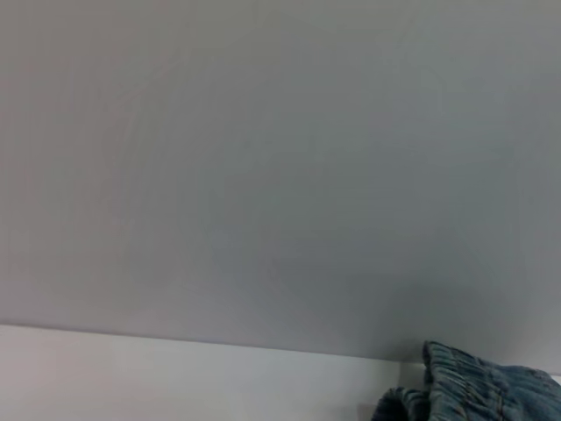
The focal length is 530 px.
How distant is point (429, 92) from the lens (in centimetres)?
28.6

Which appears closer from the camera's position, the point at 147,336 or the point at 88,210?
the point at 88,210

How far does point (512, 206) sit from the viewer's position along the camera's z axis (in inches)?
13.58

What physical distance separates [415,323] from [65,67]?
28.4 centimetres

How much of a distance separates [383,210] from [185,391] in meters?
0.16

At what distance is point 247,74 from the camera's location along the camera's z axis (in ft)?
0.85

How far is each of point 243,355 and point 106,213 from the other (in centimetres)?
13.3

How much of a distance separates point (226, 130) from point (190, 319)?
5.18 inches

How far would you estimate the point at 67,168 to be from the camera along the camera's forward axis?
267 mm

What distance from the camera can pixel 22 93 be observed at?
0.24m

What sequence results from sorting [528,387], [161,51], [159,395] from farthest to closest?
[528,387]
[159,395]
[161,51]

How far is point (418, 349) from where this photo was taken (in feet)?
1.33

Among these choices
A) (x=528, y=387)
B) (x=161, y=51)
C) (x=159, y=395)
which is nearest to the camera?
(x=161, y=51)

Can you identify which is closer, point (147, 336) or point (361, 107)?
point (361, 107)

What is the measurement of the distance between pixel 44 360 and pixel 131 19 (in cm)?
18.5

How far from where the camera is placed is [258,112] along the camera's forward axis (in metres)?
0.27

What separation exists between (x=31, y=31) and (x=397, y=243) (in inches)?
9.24

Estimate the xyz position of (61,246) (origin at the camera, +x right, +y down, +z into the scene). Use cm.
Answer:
(-11.5, 1.8, 29.1)

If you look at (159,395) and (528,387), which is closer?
(159,395)

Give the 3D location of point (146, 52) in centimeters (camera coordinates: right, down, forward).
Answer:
(-5.8, -7.3, 24.4)

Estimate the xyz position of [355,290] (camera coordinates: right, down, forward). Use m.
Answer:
(0.054, 0.052, 0.357)

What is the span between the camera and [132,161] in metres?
0.27

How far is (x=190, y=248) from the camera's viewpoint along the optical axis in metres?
0.31
